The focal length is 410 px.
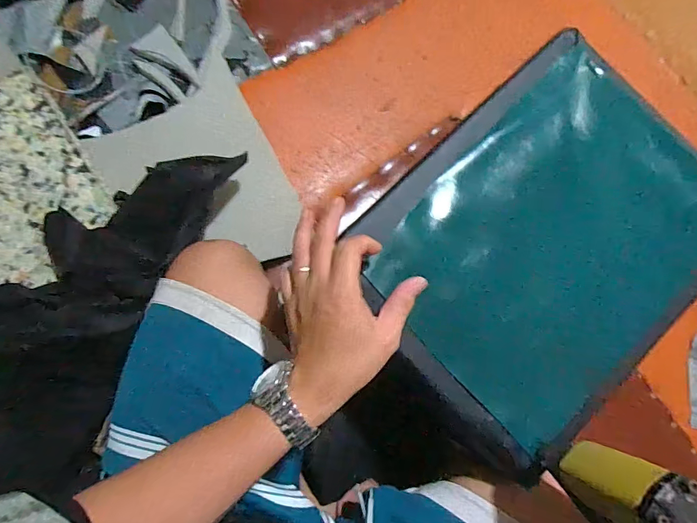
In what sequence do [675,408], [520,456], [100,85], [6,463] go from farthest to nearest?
[675,408] > [100,85] > [6,463] > [520,456]

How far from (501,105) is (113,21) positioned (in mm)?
669

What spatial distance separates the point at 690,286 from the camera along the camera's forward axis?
467mm

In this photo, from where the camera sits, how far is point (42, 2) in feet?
2.121

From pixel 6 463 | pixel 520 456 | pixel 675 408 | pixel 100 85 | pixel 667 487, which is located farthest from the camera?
pixel 675 408

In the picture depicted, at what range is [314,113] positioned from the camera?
74.1cm

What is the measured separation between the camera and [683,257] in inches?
18.24

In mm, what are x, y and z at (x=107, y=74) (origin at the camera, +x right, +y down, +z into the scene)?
(-418, -323, 678)

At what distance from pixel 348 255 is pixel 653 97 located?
0.826 meters

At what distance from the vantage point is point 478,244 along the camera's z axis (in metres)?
0.439

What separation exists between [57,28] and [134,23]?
12.2 cm

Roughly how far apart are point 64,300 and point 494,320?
533 mm

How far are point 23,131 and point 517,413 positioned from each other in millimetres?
737

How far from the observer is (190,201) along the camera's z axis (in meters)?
0.555

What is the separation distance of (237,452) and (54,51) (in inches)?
28.06

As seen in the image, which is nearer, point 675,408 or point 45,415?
point 45,415

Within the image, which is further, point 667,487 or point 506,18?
point 506,18

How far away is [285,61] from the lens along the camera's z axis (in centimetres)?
76.0

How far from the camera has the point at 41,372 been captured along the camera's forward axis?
0.510 meters

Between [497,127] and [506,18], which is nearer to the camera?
[497,127]

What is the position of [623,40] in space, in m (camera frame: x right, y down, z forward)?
(0.534, -0.432, 0.855)

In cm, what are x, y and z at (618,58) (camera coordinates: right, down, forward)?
(52.0, -39.4, 84.7)

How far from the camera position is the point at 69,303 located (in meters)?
0.515
